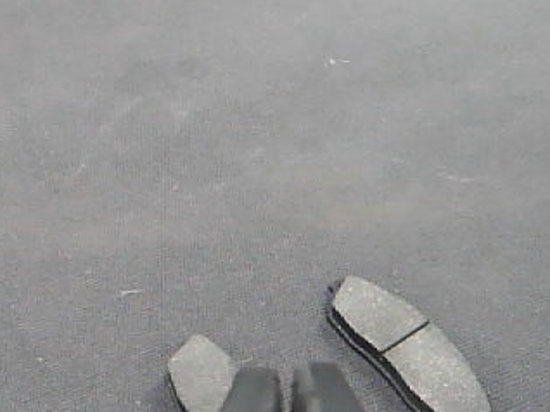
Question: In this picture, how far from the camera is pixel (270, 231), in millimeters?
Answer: 495 millimeters

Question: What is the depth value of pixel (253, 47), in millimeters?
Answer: 644 millimeters

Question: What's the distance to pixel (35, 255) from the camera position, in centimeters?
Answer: 48.7 centimeters

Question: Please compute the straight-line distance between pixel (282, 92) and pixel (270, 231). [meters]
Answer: 0.141 meters

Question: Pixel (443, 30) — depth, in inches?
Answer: 25.8 inches

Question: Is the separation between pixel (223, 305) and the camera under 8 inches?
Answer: no

